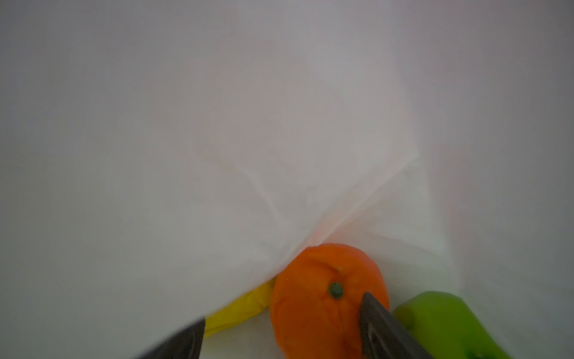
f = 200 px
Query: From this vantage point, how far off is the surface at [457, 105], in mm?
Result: 254
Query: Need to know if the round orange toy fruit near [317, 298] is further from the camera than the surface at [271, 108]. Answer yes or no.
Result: no
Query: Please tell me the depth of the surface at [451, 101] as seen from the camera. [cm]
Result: 25.6
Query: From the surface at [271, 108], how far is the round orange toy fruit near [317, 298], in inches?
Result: 9.3
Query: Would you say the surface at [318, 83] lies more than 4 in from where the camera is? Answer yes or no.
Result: yes
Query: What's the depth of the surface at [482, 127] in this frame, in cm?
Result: 24.4
